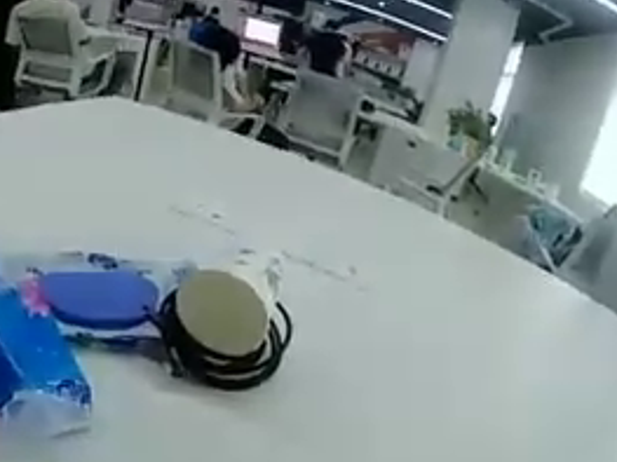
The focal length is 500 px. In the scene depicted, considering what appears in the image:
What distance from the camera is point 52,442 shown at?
242 mm

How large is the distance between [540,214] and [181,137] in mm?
2501

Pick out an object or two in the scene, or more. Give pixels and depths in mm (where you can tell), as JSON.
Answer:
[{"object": "round white table", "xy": [453, 423], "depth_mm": 424}, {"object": "black coiled cable", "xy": [217, 374]}]

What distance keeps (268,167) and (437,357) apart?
1.924ft

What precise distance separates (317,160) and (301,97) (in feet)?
1.455

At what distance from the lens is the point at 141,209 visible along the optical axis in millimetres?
598

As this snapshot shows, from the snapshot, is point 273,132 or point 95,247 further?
point 273,132

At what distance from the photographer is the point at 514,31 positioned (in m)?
5.278

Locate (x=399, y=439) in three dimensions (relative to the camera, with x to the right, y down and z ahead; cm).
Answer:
(8.2, 16.2, 37.3)

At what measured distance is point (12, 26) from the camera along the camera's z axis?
8.227ft

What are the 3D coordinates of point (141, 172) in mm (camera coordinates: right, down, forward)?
(-250, -93, 724)

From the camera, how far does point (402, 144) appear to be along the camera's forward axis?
10.332 ft

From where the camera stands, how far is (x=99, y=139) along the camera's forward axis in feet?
2.713

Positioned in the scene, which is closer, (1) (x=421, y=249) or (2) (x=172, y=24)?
(1) (x=421, y=249)

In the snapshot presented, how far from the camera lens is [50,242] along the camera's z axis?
0.446 meters

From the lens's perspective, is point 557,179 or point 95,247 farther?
point 557,179

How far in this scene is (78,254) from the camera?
0.421m

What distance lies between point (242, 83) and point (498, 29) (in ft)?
13.229
